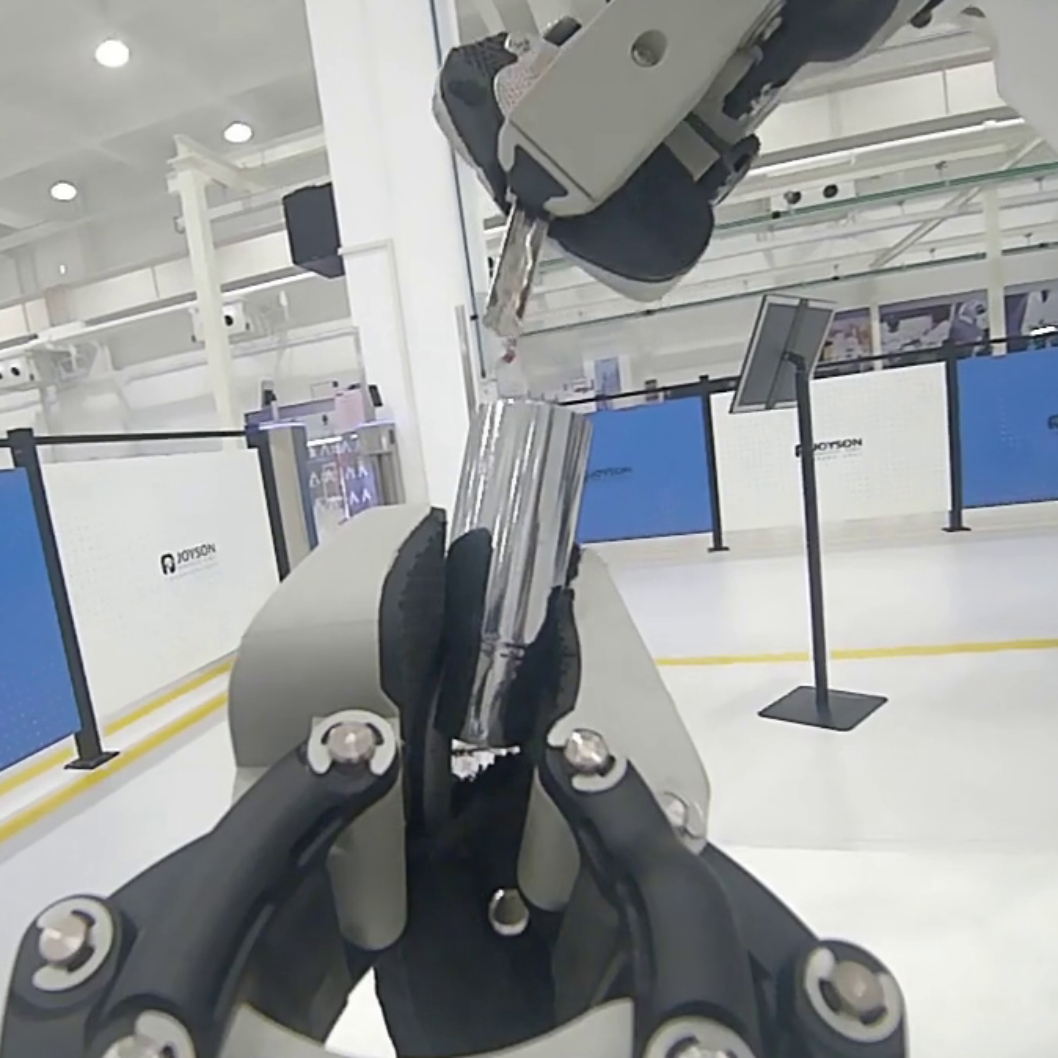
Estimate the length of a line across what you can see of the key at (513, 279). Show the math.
Actual span: about 2.1 cm
Edges: (499, 337), (530, 217)
Span in pixels = sqrt((530 - 499)^2 + (337 - 217)^2) = 124 px
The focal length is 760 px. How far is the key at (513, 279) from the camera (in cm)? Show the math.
Depth = focal length * actual span / span in pixels = 760 * 2.1 / 124 = 12.9 cm
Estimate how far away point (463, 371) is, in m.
4.889
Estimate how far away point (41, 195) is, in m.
5.578
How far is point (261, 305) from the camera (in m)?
5.787
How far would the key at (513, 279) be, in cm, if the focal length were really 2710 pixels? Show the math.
Depth = focal length * actual span / span in pixels = 2710 * 2.1 / 124 = 45.9 cm
